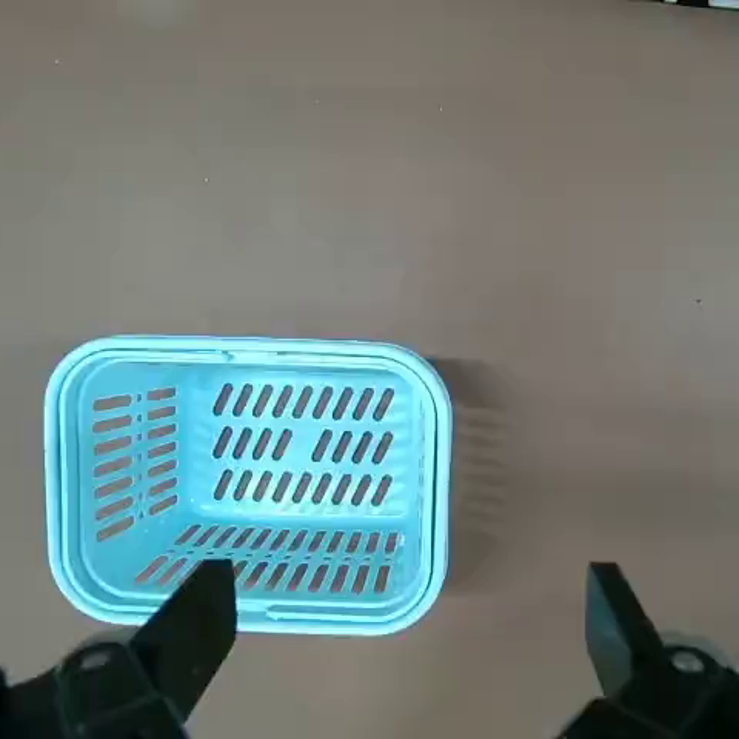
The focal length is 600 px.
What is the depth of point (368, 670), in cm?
67.1
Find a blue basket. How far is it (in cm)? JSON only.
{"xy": [291, 461], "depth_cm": 65.0}
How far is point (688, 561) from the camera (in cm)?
65.2
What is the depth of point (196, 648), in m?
0.118
